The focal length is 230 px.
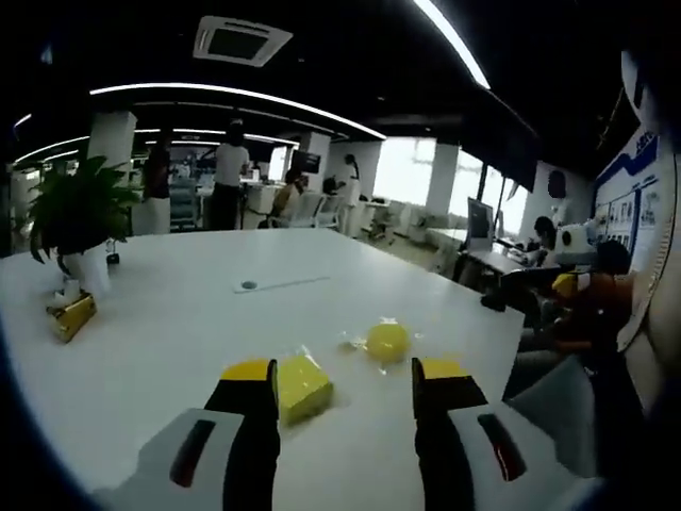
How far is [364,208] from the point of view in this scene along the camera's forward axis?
4.888 meters

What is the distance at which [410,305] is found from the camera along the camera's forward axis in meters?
0.603

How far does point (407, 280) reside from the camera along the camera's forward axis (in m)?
0.780

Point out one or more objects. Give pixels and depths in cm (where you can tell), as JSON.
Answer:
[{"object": "white table", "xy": [161, 320], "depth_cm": 32.5}, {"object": "potted plant", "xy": [73, 212]}, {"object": "round block", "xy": [386, 342], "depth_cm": 37.5}, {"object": "seated person", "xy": [596, 303]}, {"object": "square block", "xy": [303, 385], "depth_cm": 24.8}]

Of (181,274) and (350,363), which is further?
(181,274)

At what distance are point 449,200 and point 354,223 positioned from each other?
2.272 metres

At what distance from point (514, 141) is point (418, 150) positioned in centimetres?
486.1

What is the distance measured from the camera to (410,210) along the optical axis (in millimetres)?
5042

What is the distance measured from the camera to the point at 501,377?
327 millimetres

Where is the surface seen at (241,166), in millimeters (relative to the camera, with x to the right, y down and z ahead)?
(-1303, -1111, 2442)

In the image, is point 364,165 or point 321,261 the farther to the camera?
point 364,165

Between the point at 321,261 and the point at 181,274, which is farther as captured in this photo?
the point at 321,261

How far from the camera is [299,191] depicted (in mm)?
2530

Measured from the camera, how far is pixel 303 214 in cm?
257.5

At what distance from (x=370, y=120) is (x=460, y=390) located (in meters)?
5.708

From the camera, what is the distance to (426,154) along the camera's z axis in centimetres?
489.6

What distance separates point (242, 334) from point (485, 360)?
50.5cm

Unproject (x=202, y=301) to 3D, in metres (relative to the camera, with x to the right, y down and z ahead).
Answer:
(-0.324, 0.105, 0.431)
